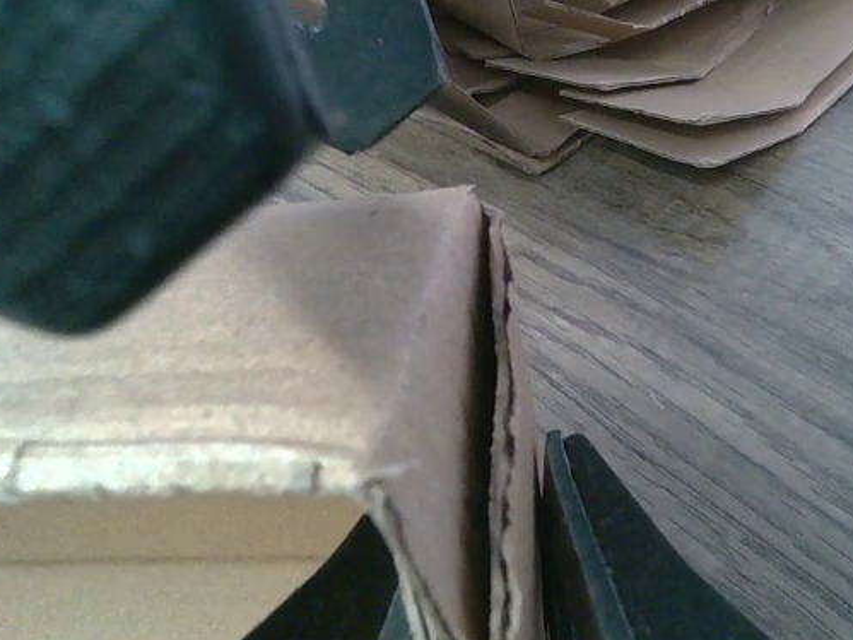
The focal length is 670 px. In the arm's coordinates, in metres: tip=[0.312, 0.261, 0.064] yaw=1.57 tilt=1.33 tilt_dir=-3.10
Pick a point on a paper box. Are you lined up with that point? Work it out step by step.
Paper box: at (154, 476)
Going straight down, the gripper lands at: (501, 473)
Offset right in the image: about -0.017 m
Offset up in the image: about -0.027 m
Image right, in the arm's axes = (cos(yaw), sin(yaw)) = (cos(1.57), sin(1.57)) = (0.001, 1.000)
Image up, in the arm's axes = (-sin(yaw), cos(yaw)) = (-1.000, 0.001)
Move = offset right * image right + offset up * image up = -0.017 * (0.001, 1.000) + (-0.027) * (-1.000, 0.001) = (0.027, -0.017) m
Target = tip + move = (0.312, 0.261) + (0.027, -0.017) = (0.339, 0.244) m
Length of the move = sqrt(0.027^2 + (-0.017)^2) = 0.032 m
Lined up (within 0.02 m)? 0.032 >= 0.02, so no
